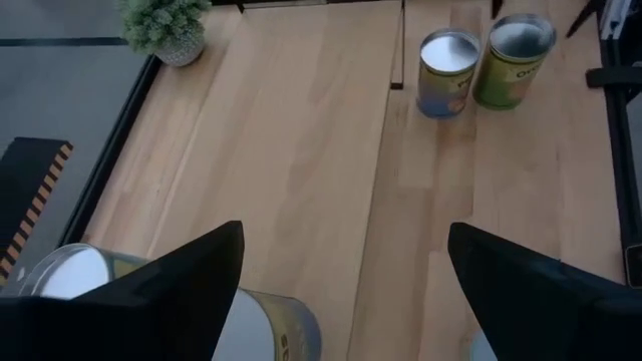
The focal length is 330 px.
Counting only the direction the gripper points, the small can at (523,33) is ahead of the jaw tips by 12.0 in.
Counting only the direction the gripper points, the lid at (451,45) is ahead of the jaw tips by 12.5 in.
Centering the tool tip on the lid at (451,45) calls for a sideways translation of 5.5 in right.
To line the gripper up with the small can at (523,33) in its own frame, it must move 3.6 in up.
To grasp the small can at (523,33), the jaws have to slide right.
